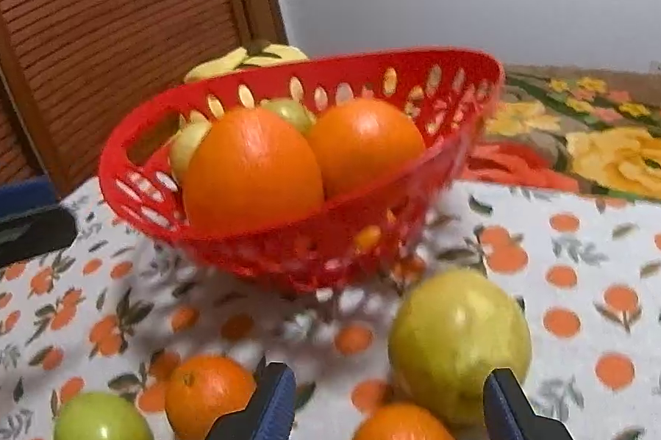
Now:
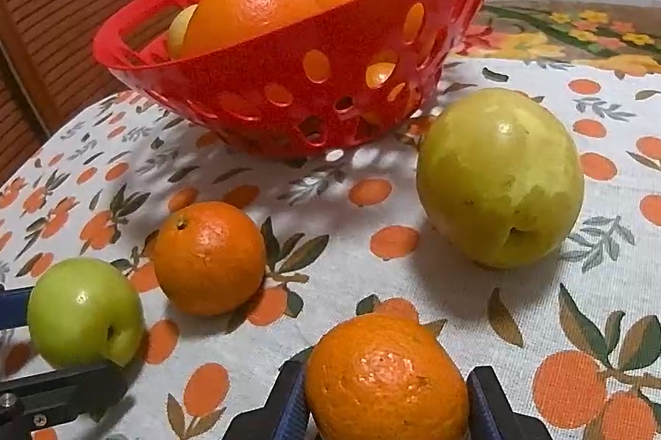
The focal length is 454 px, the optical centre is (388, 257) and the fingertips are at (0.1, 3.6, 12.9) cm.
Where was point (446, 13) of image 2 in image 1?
[429, 189]
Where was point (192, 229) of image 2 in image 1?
[198, 387]
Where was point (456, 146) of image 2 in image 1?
[415, 325]
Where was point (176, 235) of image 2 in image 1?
[184, 390]
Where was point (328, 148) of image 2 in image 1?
[318, 289]
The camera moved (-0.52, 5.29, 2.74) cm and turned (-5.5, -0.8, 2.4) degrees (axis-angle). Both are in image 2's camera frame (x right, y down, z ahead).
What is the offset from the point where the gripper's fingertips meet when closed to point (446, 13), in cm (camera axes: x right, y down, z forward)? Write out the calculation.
In image 1: (429, 189)
Lens distortion: too large to triangulate
Depth by eye ≈ 17.2 cm
Right of the camera ≈ 2.5 cm
Down from the camera ≈ -10.4 cm
Offset = (right, down, depth) - fingertips = (2.5, -10.4, 17.2) - (0.1, 3.6, 12.9) = (2.4, -14.0, 4.3) cm
Would closing now pinch that exact spot? no
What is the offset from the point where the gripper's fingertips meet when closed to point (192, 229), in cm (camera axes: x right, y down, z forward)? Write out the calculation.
In image 1: (198, 387)
Lens distortion: too large to triangulate
Depth by eye ≈ 15.9 cm
Right of the camera ≈ -7.4 cm
Down from the camera ≈ -1.1 cm
Offset = (right, down, depth) - fingertips = (-7.4, -1.1, 15.9) - (0.1, 3.6, 12.9) = (-7.5, -4.7, 3.0) cm
Would closing now pinch that exact spot? no
